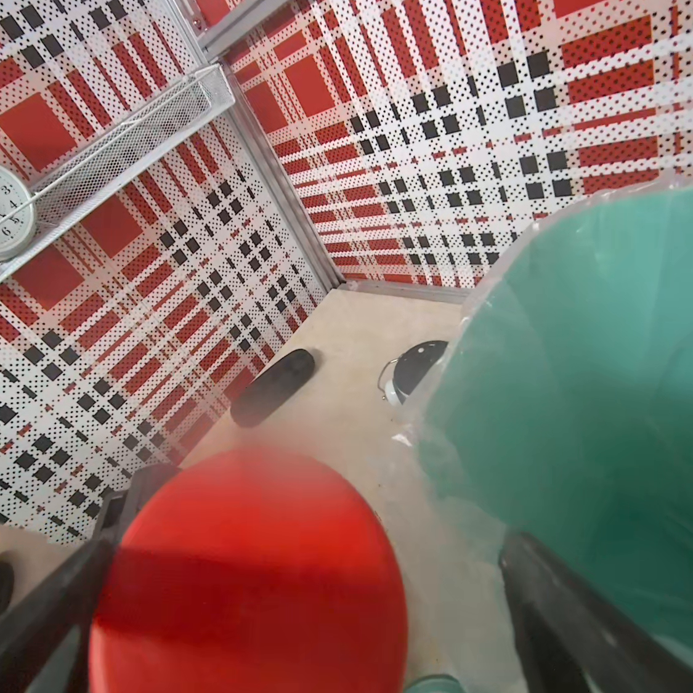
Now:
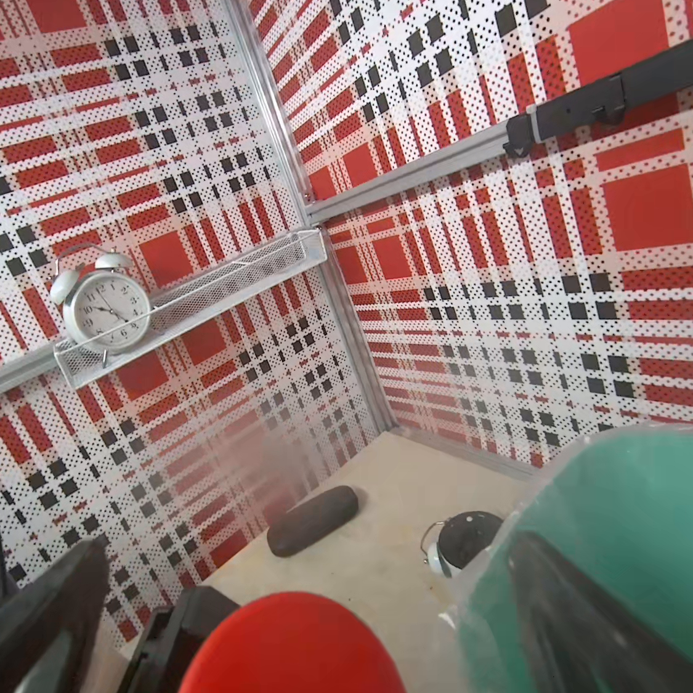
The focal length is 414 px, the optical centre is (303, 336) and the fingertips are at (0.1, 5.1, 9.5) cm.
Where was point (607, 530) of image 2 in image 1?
[554, 318]
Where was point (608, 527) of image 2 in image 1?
[556, 314]
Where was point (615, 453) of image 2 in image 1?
[565, 235]
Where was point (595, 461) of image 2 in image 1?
[545, 248]
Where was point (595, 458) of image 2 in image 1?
[546, 244]
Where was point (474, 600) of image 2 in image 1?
[429, 415]
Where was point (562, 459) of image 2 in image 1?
[512, 253]
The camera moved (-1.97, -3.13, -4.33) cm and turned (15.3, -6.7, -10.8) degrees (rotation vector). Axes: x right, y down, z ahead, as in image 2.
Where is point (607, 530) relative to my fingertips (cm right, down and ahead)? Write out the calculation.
In image 1: (554, 318)
Lens distortion: small, but non-square pixels can throw off triangulation
Depth by eye ≈ 26.4 cm
Right of the camera ≈ 19.4 cm
Down from the camera ≈ 11.6 cm
Offset = (right, down, depth) - fingertips = (19.4, 11.6, 26.4) - (0.1, 5.1, 9.5) = (19.3, 6.5, 16.9) cm
Between the fingers? no
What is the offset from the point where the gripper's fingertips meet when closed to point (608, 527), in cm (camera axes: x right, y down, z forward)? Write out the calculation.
In image 1: (556, 314)
Lens distortion: small, but non-square pixels can throw off triangulation
Depth by eye ≈ 26.4 cm
Right of the camera ≈ 19.5 cm
Down from the camera ≈ 11.4 cm
Offset = (right, down, depth) - fingertips = (19.5, 11.4, 26.4) - (0.1, 5.1, 9.5) = (19.4, 6.3, 16.9) cm
Between the fingers? no
